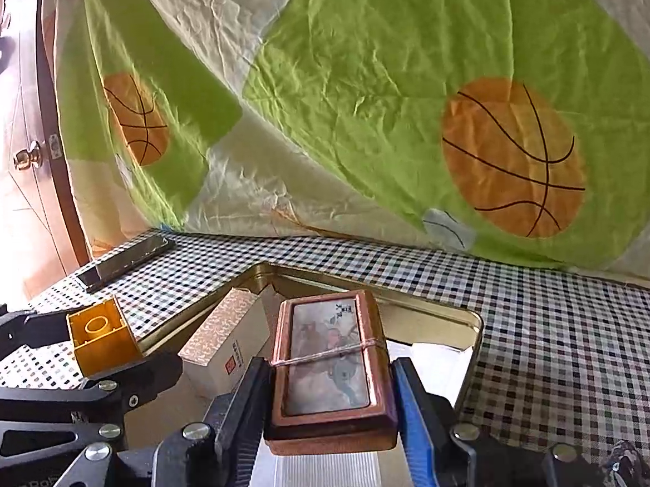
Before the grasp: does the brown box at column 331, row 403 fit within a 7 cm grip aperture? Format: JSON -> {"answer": true}
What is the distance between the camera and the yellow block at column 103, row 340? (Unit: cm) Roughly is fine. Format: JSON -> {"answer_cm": 13}
